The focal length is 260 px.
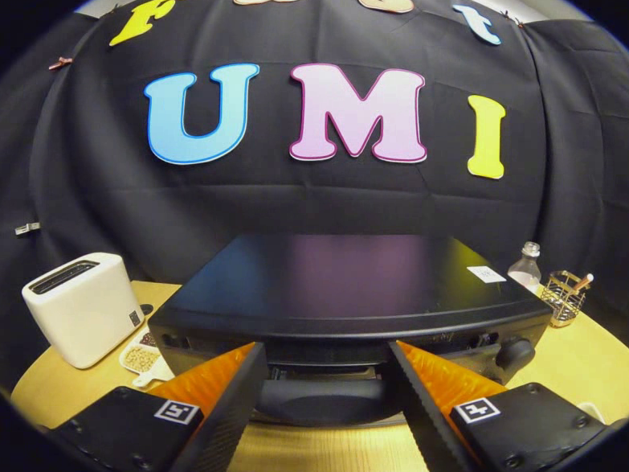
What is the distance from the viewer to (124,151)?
0.57 m

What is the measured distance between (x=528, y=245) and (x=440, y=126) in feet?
1.53

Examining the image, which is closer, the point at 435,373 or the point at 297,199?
the point at 435,373

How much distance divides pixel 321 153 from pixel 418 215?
0.33m

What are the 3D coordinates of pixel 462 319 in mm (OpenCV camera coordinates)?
(104, 67, 156)

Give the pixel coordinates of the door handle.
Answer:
(324, 402)

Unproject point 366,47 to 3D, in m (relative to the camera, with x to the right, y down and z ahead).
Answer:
(0.134, -0.601, 0.536)

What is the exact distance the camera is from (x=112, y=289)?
347mm

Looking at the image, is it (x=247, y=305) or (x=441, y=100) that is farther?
(x=441, y=100)

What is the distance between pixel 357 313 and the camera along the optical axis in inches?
6.90

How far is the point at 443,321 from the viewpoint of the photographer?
158 mm

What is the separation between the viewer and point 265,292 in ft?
0.68

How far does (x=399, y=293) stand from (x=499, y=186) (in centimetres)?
74.4

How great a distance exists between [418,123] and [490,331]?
2.125ft

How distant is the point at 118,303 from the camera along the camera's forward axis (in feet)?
1.17

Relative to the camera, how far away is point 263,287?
216mm

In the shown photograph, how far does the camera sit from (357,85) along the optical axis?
57.4 cm
